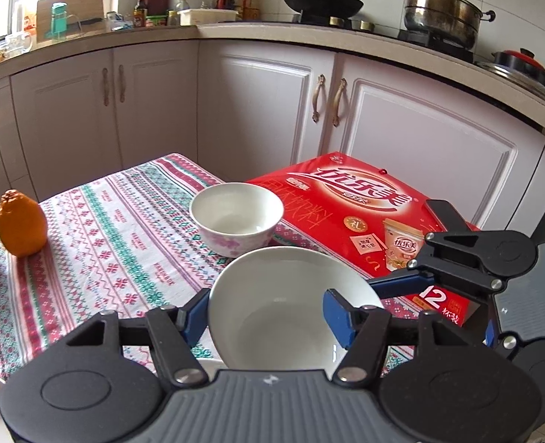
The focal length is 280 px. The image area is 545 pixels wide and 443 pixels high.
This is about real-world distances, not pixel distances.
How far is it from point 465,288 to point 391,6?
118.2 centimetres

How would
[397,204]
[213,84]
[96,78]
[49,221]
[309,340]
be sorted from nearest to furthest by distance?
[309,340] < [49,221] < [397,204] < [96,78] < [213,84]

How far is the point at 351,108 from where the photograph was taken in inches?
27.24

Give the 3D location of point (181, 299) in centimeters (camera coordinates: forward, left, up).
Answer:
(26.9, 9.4, -8.0)

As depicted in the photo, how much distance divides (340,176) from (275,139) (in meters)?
0.417

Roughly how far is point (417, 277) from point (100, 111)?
3.401 feet

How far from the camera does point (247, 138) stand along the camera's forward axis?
3.254 feet

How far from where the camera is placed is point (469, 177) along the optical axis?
0.547 meters

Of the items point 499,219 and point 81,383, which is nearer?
point 81,383

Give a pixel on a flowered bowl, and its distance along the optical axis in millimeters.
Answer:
[236, 220], 365 millimeters

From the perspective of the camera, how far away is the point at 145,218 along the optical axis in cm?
36.6

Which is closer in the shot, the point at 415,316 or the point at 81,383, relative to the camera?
the point at 81,383

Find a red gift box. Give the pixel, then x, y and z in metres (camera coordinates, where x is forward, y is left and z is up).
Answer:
(367, 209), at (0.467, -0.166, 0.021)

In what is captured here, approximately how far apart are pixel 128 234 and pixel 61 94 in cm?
72.8

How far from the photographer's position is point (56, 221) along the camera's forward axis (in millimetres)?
328

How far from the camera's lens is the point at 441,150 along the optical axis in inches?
22.45

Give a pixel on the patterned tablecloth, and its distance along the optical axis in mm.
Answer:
[106,231], 332 mm

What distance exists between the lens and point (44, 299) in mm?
227

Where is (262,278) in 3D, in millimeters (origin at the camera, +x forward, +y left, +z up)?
(173, 6, -36)

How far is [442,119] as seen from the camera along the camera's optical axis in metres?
0.537
